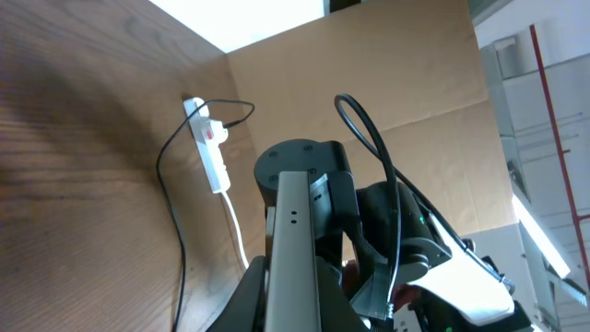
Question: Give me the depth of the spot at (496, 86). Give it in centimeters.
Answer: 326.9 cm

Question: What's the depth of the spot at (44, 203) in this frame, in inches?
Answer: 11.2 in

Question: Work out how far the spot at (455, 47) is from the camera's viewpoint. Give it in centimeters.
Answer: 93.1 cm

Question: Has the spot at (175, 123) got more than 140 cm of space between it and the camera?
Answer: no

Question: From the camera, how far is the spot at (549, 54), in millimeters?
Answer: 3034 mm

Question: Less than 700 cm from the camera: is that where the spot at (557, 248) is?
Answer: yes

